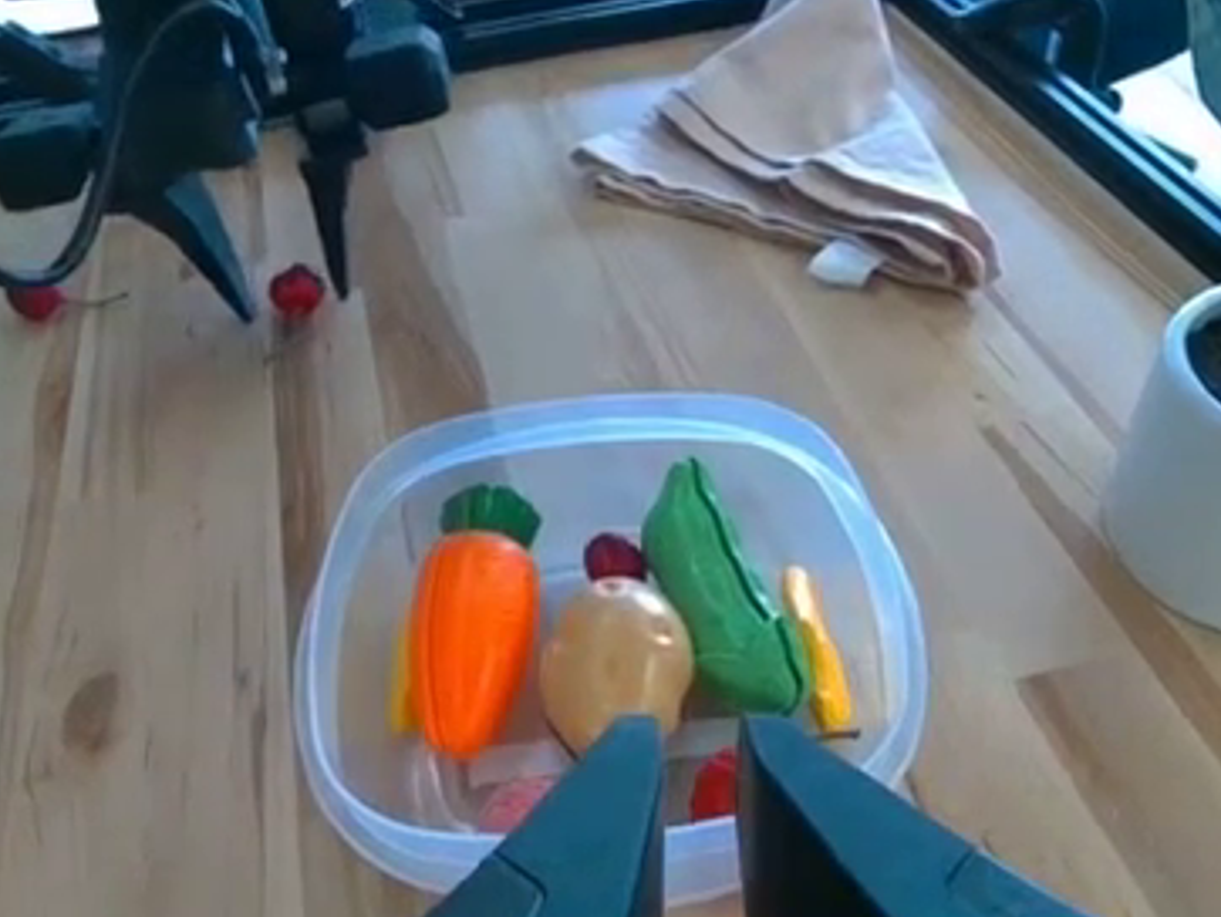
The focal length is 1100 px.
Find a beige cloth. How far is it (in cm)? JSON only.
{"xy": [784, 153], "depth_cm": 59.4}
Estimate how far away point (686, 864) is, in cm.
29.9
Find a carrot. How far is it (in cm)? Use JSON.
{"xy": [470, 625], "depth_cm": 33.8}
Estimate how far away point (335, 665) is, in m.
0.364
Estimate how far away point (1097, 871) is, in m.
0.309
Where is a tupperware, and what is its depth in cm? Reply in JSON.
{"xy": [784, 483], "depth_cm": 38.2}
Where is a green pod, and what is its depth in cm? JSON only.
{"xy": [747, 648], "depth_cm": 32.8}
